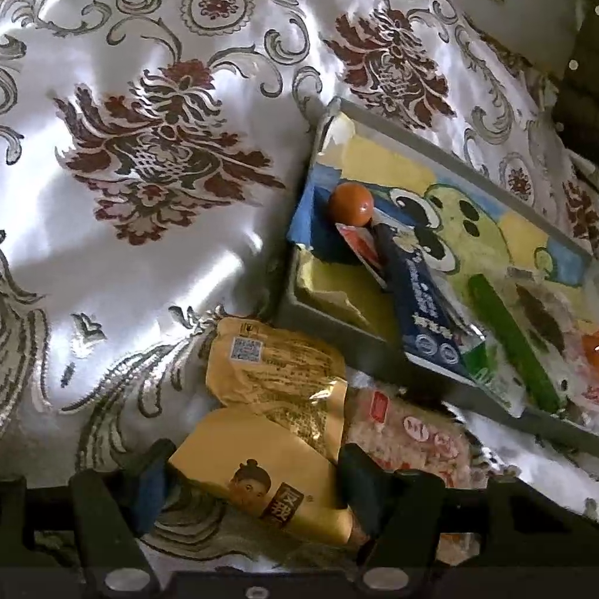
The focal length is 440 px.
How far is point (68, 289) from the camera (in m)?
0.16
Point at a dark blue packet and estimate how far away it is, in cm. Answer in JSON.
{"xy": [424, 322], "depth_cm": 22.2}
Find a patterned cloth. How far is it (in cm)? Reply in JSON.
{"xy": [45, 160], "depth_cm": 19.4}
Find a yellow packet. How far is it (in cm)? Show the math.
Location: (283, 375)
Edges: (213, 342), (343, 409)
Apparent size = √((343 − 213)² + (409 − 342)²) = 146 px
True size ≈ 6.0 cm
Distance from the camera = focal length × true size / apparent size = 440 × 6.0 / 146 = 18.1 cm
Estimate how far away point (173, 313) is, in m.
0.18
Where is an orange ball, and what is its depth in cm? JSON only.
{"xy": [352, 200], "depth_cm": 27.7}
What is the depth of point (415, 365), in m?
0.20
